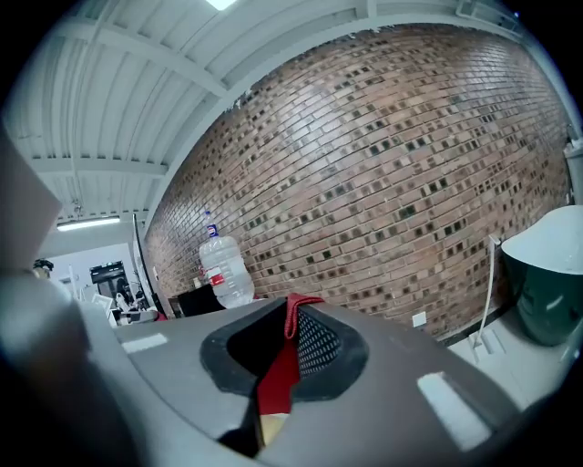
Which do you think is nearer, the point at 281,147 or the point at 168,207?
the point at 281,147

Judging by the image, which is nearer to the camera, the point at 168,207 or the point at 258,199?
the point at 258,199

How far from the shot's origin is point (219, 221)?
1.10 metres

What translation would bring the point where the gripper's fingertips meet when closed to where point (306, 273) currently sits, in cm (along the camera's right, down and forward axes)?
(10.6, 21.0, 73.4)

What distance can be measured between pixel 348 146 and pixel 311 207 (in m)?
0.40

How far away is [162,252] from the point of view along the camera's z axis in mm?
1850

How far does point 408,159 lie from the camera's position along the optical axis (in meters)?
0.54

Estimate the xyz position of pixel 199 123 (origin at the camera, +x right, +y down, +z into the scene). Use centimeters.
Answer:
(-99.8, -118.4, 112.3)

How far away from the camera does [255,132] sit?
0.87 meters

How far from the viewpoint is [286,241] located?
869 millimetres

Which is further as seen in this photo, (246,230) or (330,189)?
(246,230)

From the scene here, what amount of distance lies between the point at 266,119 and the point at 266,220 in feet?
2.41

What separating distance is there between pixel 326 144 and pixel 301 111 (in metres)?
0.30

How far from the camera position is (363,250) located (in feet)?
2.27

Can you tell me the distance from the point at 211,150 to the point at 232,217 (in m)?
0.70

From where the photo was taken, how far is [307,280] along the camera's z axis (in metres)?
0.84

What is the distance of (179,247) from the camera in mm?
1501

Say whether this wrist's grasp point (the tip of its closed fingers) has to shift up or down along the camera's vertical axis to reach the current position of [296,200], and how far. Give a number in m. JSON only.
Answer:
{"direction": "up", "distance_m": 0.238}

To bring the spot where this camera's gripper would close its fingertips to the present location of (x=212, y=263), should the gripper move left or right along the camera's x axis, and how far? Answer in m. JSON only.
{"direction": "left", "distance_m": 0.438}

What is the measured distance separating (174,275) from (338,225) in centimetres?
243.1

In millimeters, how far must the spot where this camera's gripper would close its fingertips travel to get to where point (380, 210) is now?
725

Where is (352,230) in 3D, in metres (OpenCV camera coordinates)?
(0.335, -0.005, 0.703)

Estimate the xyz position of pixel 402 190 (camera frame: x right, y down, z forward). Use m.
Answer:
(0.568, -0.209, 0.576)

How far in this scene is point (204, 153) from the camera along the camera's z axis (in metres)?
1.12

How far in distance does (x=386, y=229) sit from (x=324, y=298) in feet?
1.80

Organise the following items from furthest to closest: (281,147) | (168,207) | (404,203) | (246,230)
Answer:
(168,207) > (246,230) > (281,147) > (404,203)

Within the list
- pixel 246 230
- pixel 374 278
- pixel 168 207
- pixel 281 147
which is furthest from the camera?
pixel 168 207
